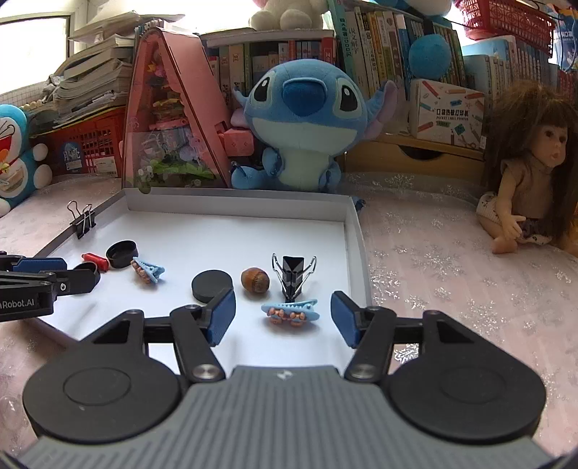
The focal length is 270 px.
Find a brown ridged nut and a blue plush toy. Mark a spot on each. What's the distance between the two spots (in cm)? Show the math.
Brown ridged nut: pixel (255, 279), depth: about 20.0 cm
Blue plush toy: pixel (303, 119), depth: about 26.8 cm
Offset in the image plane: about 15.9 cm
Depth offset = 26.8 - 20.0 = 6.8 cm
Distance = sqrt(offset in the image plane^2 + depth offset^2) = sqrt(15.9^2 + 6.8^2) = 17.3 cm
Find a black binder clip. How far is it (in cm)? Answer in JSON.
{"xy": [293, 276], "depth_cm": 18.4}
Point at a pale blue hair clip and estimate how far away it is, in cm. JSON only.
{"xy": [291, 311], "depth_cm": 17.3}
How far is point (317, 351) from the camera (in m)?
0.161
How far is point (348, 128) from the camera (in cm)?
28.2
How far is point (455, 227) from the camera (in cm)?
29.8
